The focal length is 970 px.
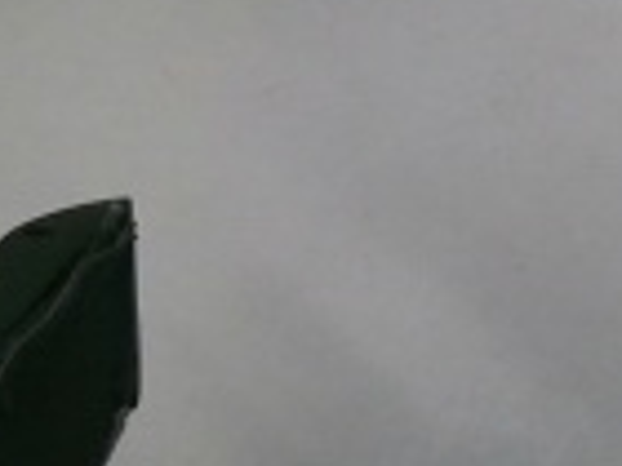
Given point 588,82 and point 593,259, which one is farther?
point 588,82

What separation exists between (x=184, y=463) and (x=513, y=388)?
5.0cm

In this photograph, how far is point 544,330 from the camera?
15.1cm

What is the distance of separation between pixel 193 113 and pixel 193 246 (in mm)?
33

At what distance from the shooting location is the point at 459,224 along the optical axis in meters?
0.17

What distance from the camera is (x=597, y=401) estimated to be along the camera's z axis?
0.14 m

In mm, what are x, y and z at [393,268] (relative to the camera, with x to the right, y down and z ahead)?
(14, 6, 162)

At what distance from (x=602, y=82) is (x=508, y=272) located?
4.7 cm

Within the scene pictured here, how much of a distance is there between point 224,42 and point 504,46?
0.06 metres

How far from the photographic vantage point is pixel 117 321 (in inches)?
3.39

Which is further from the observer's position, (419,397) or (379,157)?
(379,157)

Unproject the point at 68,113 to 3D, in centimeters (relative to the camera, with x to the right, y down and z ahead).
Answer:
(-4.8, -2.4, 19.9)

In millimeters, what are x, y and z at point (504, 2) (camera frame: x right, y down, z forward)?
(41, -48, 197)

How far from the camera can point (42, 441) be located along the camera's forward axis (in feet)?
0.24

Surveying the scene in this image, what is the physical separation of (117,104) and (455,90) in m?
0.07

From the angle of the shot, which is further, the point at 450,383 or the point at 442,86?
the point at 442,86

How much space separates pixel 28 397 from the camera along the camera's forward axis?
7.1 cm

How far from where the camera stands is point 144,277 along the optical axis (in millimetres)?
170

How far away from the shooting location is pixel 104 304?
0.08m

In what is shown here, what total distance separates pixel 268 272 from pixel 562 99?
6.4 centimetres

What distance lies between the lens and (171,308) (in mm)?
165
